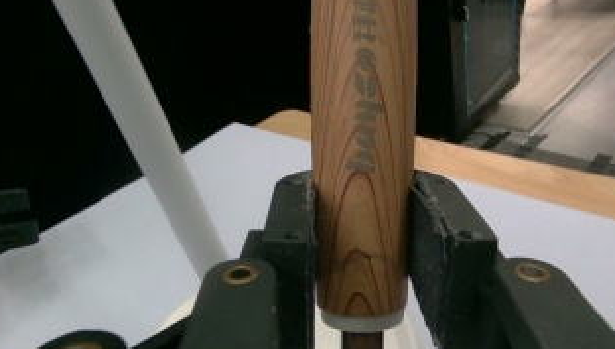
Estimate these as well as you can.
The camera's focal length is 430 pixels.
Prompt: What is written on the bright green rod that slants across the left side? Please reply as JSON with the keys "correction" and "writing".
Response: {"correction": "The slanted rod on the left is white, not bright green.", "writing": "none visible"}

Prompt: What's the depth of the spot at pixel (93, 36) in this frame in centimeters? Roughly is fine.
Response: roughly 17 cm

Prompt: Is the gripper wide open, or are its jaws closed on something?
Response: The gripper's jaws are closed on something.

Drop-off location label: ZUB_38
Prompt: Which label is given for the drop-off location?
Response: It is ZUB_38.

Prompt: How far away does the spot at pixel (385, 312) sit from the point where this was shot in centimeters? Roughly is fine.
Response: roughly 9 cm

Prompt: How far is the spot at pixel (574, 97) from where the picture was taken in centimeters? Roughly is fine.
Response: roughly 191 cm

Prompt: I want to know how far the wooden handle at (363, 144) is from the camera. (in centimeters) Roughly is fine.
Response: roughly 9 cm

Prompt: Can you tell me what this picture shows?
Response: A dark robot gripper holds a wood-grained cylindrical handle with grey lettering above a white-topped table, with a slanted white rod to the left.

